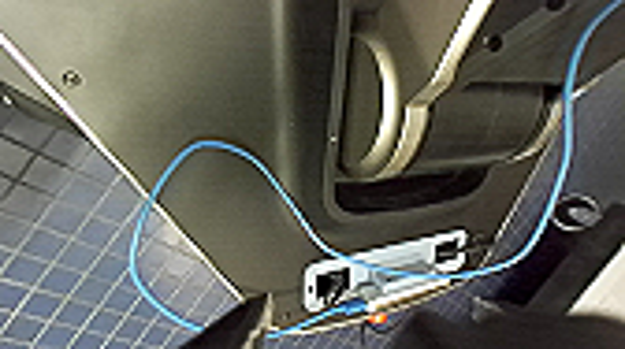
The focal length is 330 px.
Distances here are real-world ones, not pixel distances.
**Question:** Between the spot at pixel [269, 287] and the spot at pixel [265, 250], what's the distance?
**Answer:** 4.0 cm

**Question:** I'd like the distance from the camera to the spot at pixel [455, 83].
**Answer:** 19.5 cm

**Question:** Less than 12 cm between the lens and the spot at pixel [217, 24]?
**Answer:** no

